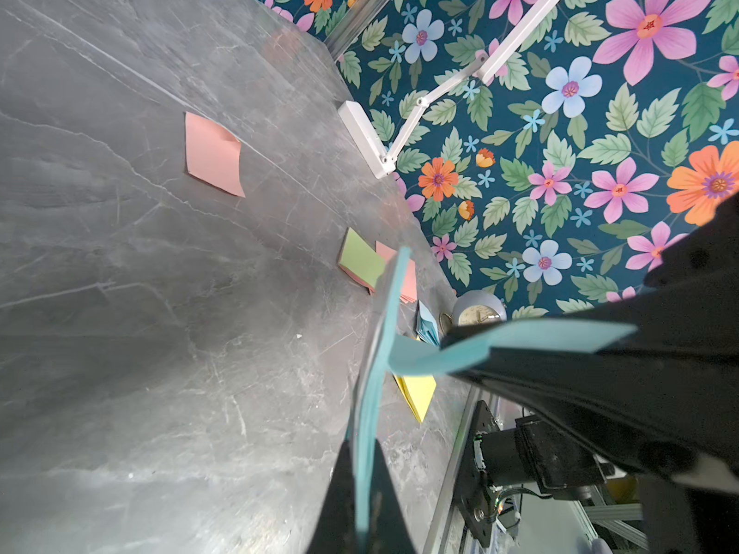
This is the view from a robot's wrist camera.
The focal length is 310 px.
I'm checking: the spot at (318, 359) further than 69 centimetres from the camera?
=> Nope
The spot at (416, 403) or the spot at (50, 157): which one is nearer the camera?
=> The spot at (50, 157)
At what distance from the camera does the spot at (33, 72) appear?
=> ~20.5 centimetres
How far does the spot at (414, 434) sit from the spot at (315, 73)?
=> ~59.1 centimetres
In this picture, how far from the camera is the spot at (315, 73)?
=> ~57.8 centimetres
How far is the spot at (414, 434) from where the picture was taken?
=> ~36.3 centimetres
The spot at (33, 72) and the spot at (416, 403): distance?
=> ~43.3 centimetres
What's the camera depth reading for the spot at (501, 229)?
=> ~67.0 centimetres
